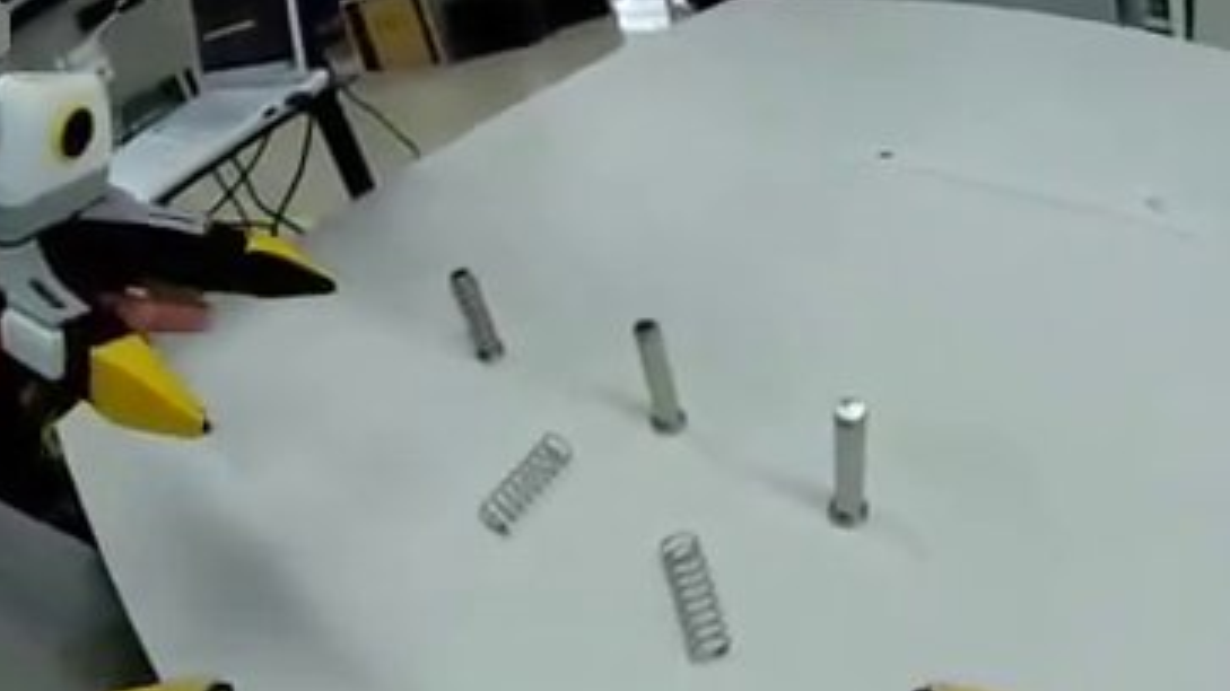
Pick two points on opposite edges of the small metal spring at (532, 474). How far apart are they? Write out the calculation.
Actual size ≈ 5.7 cm
Endpoints: (486, 527), (563, 441)
Size in pixels = sqrt((563 - 486)^2 + (527 - 441)^2) = 115 px
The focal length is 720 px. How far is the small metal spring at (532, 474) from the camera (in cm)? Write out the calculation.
Distance from the camera = focal length * actual size / size in pixels = 720 * 5.7 / 115 = 35.7 cm
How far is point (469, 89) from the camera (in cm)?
395.4
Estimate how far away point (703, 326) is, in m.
0.397
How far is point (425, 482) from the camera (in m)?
0.359
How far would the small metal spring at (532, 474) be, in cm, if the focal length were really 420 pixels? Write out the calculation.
Distance from the camera = focal length * actual size / size in pixels = 420 * 5.7 / 115 = 20.8 cm
